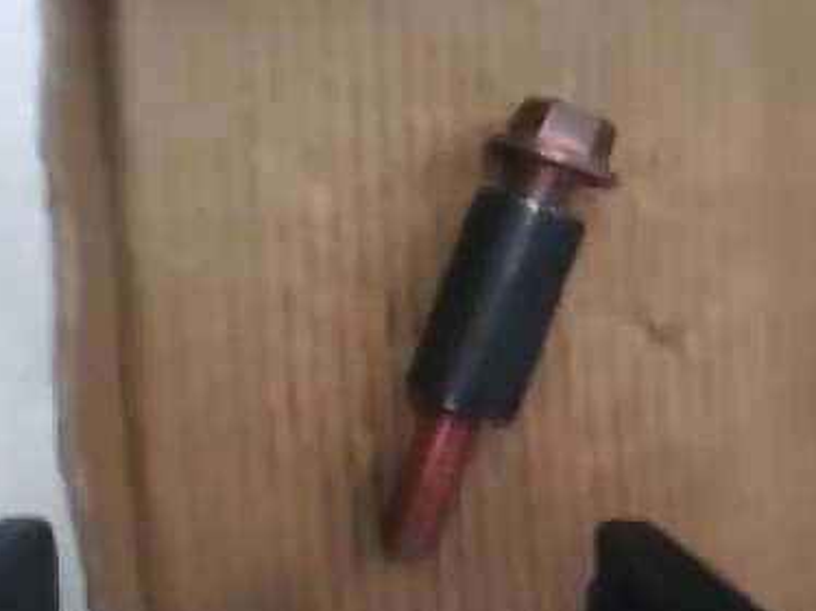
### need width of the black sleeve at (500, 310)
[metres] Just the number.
0.017

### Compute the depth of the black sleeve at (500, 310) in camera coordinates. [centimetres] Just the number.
15.7

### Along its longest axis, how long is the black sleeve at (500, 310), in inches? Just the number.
1.3

